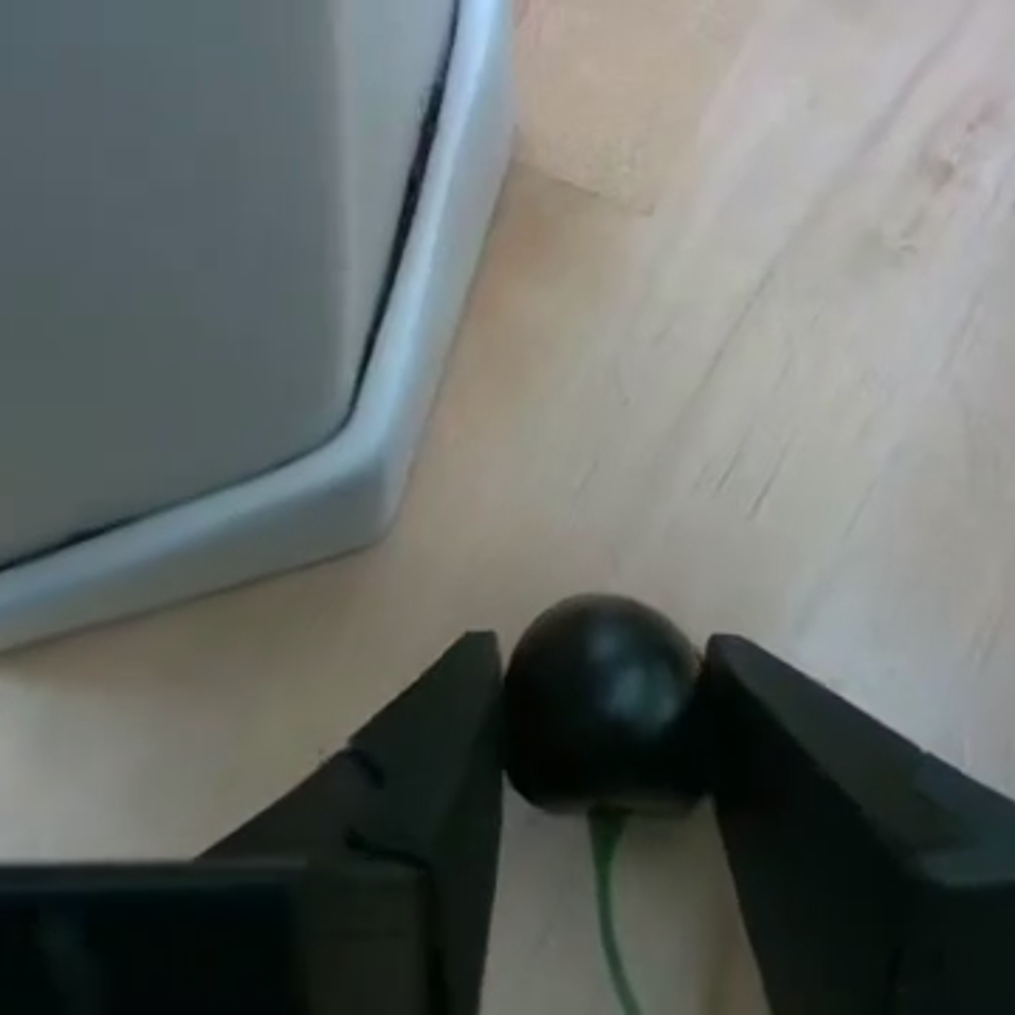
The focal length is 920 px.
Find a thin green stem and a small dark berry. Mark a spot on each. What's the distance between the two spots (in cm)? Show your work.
Thin green stem: pixel (607, 844), depth ~ 10.5 cm
Small dark berry: pixel (601, 706), depth ~ 9.0 cm
Gap in the image plane ~ 1.9 cm
Depth gap = 10.5 - 9.0 = 1.5 cm
Straight-line distance = sqrt(gap in the image plane**2 + depth gap**2) = sqrt(1.9**2 + 1.5**2) = 2.4 cm
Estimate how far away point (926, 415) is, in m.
0.115
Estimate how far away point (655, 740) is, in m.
0.091
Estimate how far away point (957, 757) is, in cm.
10.4
